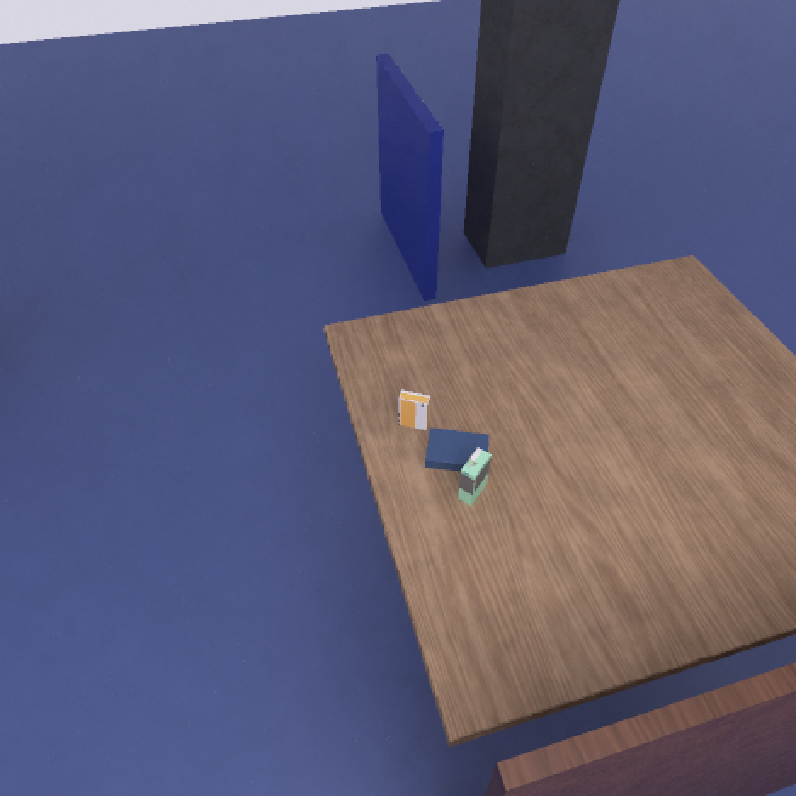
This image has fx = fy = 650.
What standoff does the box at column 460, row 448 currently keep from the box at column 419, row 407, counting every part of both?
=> around 1.3 centimeters
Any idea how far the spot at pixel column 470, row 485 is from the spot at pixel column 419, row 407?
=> around 17.4 centimeters
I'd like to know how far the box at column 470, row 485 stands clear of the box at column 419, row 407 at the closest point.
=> around 12.6 centimeters
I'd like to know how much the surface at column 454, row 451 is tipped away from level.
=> around 0 degrees
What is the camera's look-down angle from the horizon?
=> around 48 degrees
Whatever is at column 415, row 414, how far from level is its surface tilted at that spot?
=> around 90 degrees
